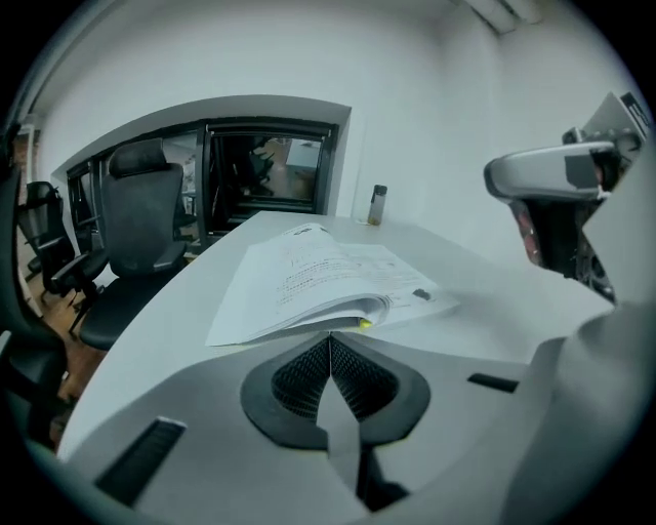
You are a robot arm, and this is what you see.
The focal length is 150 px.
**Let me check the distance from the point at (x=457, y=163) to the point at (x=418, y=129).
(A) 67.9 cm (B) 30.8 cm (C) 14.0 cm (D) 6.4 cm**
(B)

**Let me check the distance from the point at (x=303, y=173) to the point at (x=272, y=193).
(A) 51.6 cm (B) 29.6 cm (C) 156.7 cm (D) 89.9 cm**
(B)

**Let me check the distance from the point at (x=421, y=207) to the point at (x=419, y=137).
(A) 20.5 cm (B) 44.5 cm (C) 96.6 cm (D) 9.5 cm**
(B)

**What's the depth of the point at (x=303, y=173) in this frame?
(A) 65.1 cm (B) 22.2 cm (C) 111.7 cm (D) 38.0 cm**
(C)

